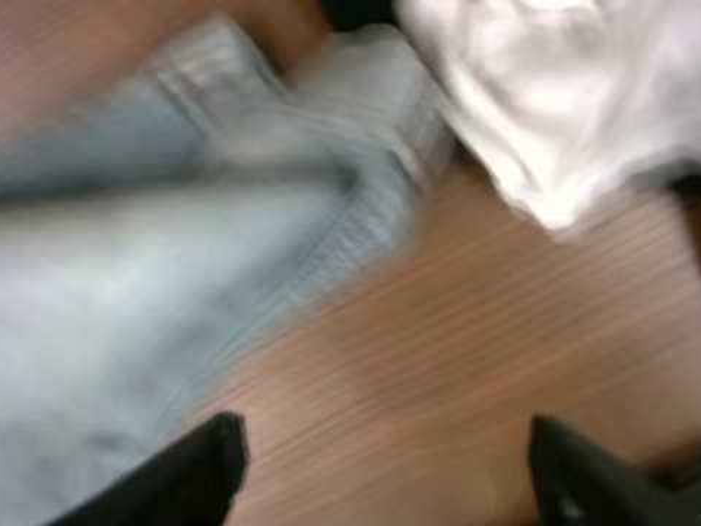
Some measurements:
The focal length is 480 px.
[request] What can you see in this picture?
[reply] I can see a blurry view of a light blue, denim-like cloth on the left and a whitish cloth at the upper right, lying on a brown wood-grain surface, with my two dark gripper fingers at the bottom.
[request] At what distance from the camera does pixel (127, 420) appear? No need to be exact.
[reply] 26 centimetres
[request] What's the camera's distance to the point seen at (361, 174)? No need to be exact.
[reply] 21 centimetres
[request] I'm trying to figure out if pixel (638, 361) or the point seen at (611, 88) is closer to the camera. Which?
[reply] The point seen at (611, 88)
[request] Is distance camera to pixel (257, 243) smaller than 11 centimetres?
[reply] No
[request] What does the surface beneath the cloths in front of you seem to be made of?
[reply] It seems to be made of wood or something with a wood-grain finish.
